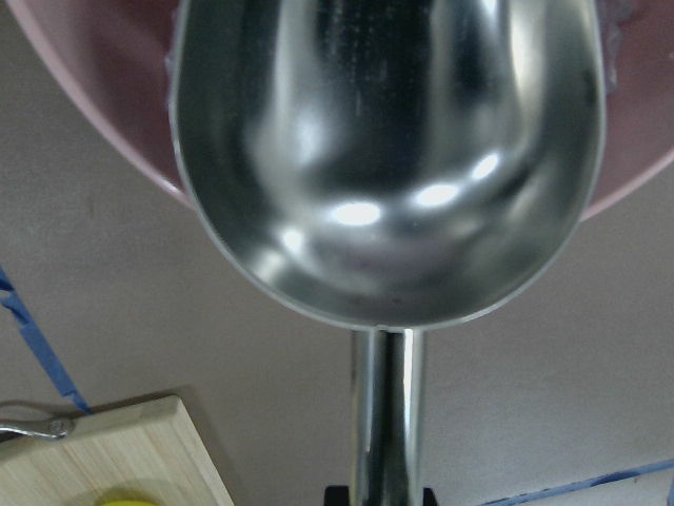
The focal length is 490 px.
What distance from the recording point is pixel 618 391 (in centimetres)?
33.3

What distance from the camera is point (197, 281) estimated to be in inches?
9.91

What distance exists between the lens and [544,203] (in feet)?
0.37

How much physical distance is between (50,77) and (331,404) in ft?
0.75

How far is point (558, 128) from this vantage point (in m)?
0.11

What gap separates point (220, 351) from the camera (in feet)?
0.90

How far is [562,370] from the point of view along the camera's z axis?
31.6 centimetres

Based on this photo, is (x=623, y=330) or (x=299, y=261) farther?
(x=623, y=330)

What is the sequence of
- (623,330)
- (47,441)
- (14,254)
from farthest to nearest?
(623,330) → (47,441) → (14,254)

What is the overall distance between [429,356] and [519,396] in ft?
0.26

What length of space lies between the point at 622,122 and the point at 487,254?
86 mm

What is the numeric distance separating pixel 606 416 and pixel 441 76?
0.33 metres

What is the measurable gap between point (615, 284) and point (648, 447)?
16.9 centimetres

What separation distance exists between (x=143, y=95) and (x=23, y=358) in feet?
0.67

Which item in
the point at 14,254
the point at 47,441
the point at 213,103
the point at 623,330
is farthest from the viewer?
the point at 623,330

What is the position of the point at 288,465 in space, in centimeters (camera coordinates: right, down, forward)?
(-3.4, 14.4, 32.8)

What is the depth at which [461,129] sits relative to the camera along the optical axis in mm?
109

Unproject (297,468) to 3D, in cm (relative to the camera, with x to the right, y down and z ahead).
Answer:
(-2.8, 14.7, 33.1)

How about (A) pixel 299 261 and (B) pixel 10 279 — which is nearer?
(A) pixel 299 261

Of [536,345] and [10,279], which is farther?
[536,345]

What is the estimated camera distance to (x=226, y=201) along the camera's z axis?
110mm

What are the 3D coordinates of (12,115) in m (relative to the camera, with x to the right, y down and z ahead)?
(-0.136, -0.057, 0.202)

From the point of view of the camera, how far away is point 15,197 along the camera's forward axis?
0.22m
